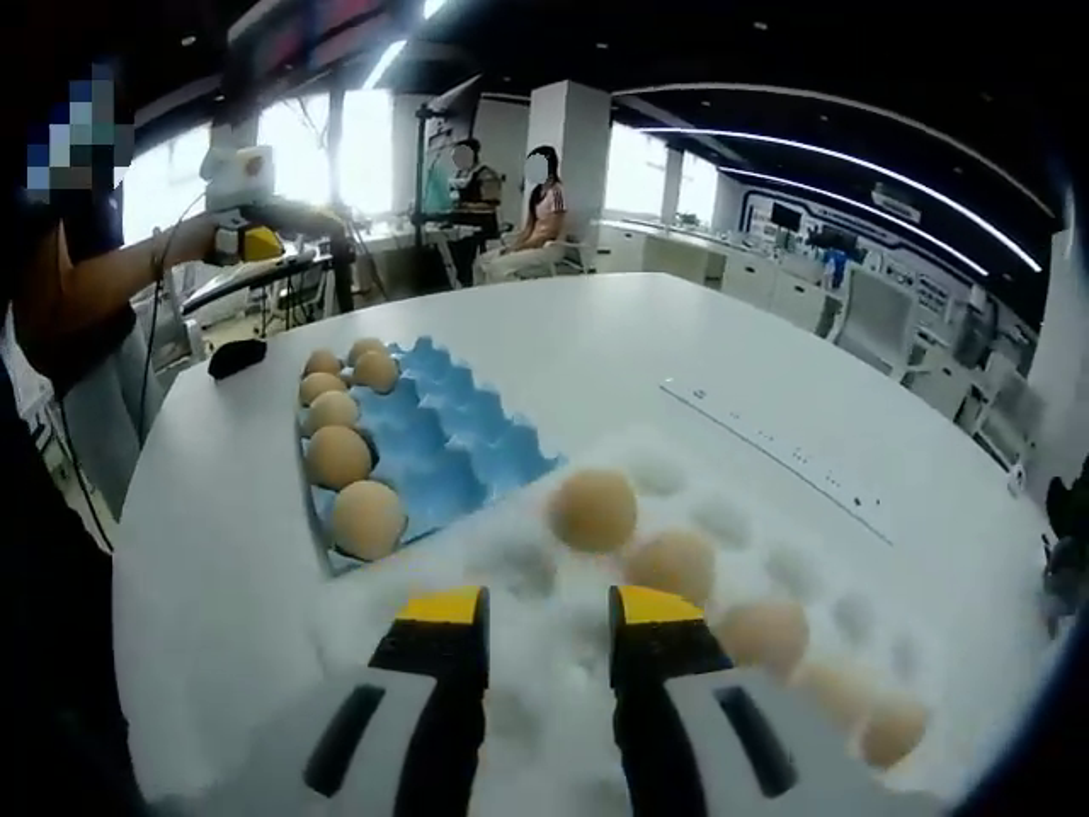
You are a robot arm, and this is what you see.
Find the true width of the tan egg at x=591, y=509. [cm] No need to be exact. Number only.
4
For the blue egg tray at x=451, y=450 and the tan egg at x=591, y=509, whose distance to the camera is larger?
blue egg tray
